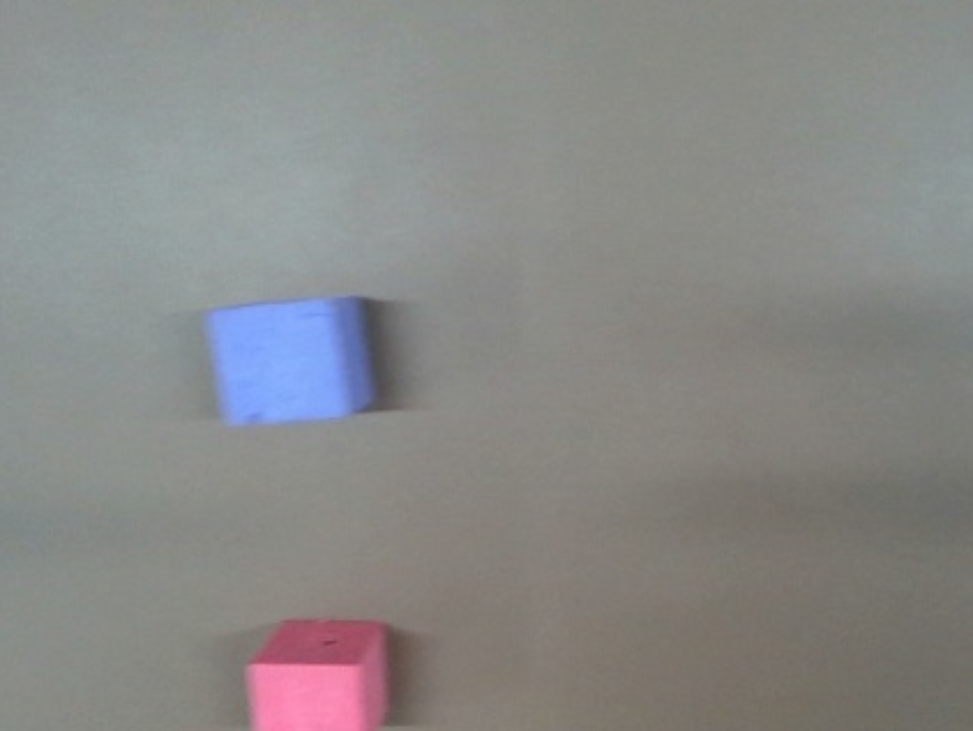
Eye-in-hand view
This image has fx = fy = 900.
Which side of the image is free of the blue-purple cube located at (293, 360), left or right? Right
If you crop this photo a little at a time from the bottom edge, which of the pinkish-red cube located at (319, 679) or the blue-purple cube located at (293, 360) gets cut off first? The pinkish-red cube
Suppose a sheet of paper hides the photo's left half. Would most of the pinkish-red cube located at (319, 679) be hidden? Yes
